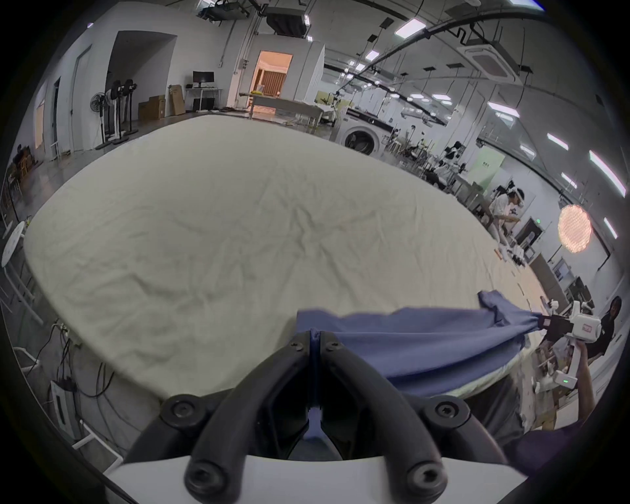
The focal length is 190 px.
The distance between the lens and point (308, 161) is 55.2 centimeters.
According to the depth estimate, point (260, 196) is 33.9 centimeters from the camera.
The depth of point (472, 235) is 68.7 centimeters.
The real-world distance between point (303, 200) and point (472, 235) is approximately 84.6 centimeters.
